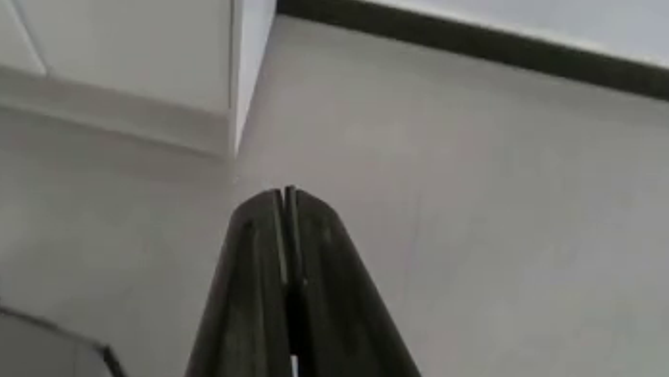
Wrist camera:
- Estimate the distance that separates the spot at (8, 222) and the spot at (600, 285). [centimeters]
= 94.9
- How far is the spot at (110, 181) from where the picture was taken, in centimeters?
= 100.5
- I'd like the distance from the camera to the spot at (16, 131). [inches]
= 40.1
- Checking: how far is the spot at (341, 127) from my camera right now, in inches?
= 44.0
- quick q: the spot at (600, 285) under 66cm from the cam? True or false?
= False.
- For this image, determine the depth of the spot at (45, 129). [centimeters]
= 102.8
